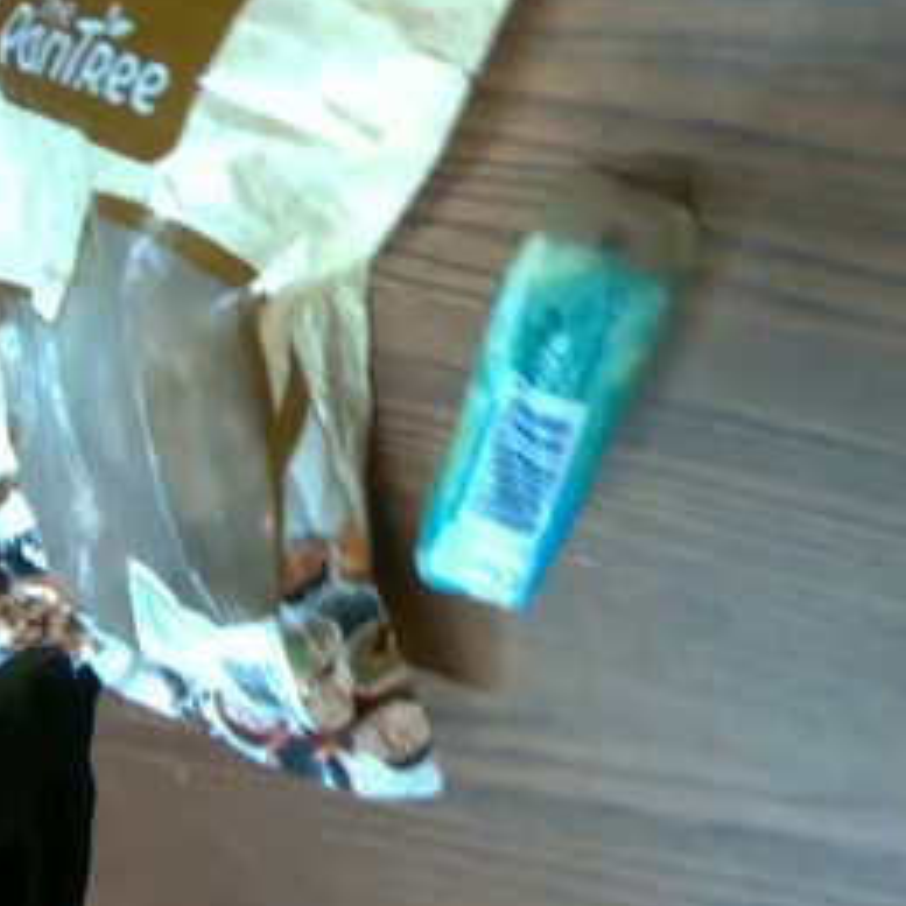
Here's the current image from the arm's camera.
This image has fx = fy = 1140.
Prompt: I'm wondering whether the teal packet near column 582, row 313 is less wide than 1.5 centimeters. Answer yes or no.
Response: No

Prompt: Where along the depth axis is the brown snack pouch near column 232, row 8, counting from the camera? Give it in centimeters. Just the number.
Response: 20.9

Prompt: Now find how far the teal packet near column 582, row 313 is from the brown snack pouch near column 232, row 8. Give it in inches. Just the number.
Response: 3.4

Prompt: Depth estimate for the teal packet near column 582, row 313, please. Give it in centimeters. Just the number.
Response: 19.4

